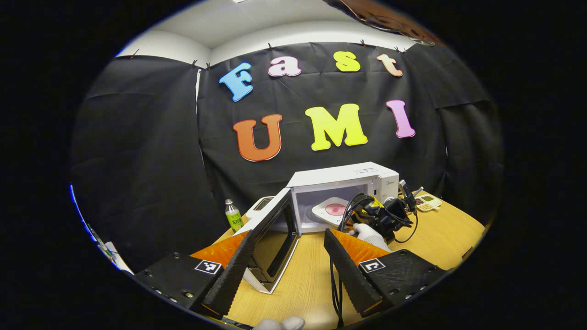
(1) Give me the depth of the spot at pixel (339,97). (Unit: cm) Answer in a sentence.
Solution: The camera is separated from the spot at pixel (339,97) by 75.9 cm.
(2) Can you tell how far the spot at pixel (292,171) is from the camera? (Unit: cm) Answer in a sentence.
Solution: The depth of the spot at pixel (292,171) is 82.2 cm.
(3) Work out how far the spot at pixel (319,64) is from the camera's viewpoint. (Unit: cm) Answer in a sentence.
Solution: The spot at pixel (319,64) has a depth from the camera of 74.3 cm.
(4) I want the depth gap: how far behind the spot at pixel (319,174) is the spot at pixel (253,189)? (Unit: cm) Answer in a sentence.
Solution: The spot at pixel (253,189) is farther from the camera than the spot at pixel (319,174) by 27.2 cm.
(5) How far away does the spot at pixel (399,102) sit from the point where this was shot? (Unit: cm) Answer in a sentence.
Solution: The spot at pixel (399,102) has a depth from the camera of 67.7 cm.
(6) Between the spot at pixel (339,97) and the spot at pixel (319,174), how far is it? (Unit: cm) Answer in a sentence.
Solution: The real-world distance between the spot at pixel (319,174) and the spot at pixel (339,97) is approximately 57.0 cm.
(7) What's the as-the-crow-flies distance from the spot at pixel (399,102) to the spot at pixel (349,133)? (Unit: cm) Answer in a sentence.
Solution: The segment joining the spot at pixel (399,102) and the spot at pixel (349,133) has a length of 46.7 cm.
